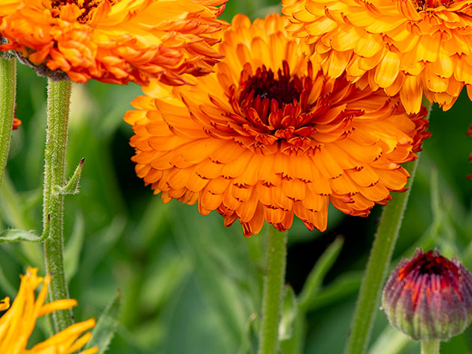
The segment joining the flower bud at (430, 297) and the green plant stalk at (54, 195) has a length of 8.2 cm.
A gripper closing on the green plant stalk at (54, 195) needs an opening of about 0.4 cm.
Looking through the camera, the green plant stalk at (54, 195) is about 29.0 cm away.
